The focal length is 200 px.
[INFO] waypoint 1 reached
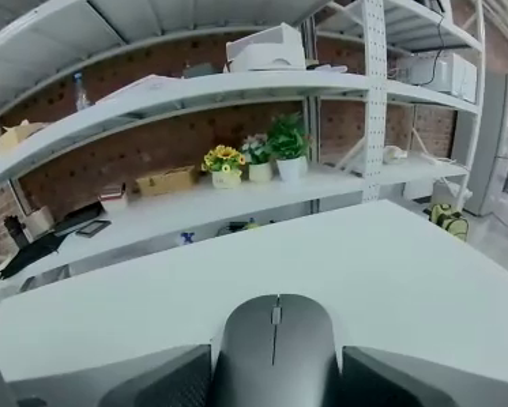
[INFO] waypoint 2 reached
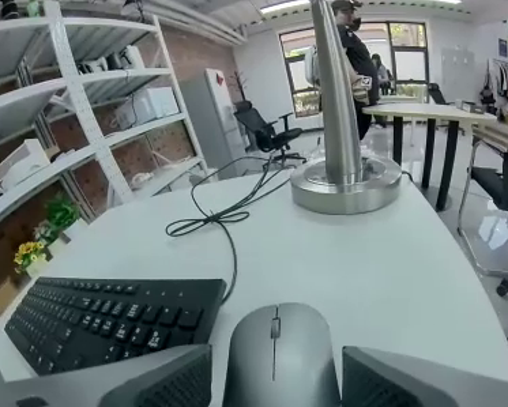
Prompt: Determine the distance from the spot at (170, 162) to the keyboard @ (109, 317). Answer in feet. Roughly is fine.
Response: around 8 feet

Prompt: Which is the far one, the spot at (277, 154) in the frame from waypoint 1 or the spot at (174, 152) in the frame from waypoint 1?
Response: the spot at (174, 152) in the frame from waypoint 1

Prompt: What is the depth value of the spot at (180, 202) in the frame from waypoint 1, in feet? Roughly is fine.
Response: around 3 feet

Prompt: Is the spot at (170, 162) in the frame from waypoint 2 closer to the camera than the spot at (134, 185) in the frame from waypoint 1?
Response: no

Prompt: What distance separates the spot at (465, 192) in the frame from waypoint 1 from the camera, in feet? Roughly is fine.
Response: around 4 feet

